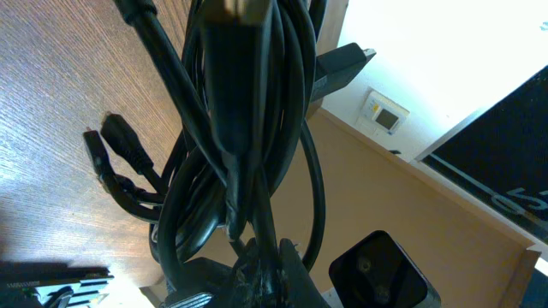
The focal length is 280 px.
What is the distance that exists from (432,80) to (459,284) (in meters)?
0.607

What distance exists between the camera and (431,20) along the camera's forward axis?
0.540 m

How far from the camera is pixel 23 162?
0.253 m

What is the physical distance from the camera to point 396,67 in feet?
2.234

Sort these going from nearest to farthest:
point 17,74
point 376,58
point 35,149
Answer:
1. point 17,74
2. point 35,149
3. point 376,58

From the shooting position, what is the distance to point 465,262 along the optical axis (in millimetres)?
835

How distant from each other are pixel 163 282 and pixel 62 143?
2.221 ft

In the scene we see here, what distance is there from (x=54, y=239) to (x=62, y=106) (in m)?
0.199

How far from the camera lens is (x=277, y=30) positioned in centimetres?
8.9

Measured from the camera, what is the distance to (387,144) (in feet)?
3.113

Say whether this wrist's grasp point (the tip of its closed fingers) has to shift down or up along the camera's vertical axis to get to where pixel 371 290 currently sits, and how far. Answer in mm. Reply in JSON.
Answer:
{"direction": "down", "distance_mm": 40}

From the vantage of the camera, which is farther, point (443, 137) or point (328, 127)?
point (328, 127)

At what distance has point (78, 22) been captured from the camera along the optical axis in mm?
217

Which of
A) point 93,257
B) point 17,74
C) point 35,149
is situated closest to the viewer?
point 17,74

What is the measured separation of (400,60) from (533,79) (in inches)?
9.84

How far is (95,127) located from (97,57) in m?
0.078

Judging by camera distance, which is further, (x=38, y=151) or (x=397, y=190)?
(x=397, y=190)

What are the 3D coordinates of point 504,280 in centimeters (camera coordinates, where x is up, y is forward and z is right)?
(-37.1, 81.2, 67.9)

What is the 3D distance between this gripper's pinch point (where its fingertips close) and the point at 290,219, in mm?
827

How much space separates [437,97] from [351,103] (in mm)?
285

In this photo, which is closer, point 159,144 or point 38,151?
point 38,151

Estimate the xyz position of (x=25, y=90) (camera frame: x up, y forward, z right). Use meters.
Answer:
(0.051, 0.217, -0.197)

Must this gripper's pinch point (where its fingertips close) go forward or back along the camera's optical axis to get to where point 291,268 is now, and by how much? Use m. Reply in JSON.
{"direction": "back", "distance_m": 0.024}

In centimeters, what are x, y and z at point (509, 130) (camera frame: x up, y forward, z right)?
(5.6, 64.3, 54.8)

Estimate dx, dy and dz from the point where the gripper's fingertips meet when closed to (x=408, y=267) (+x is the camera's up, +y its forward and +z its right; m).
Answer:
(-0.025, 0.047, 0.070)

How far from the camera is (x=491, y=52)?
511 mm

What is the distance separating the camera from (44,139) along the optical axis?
0.255 meters
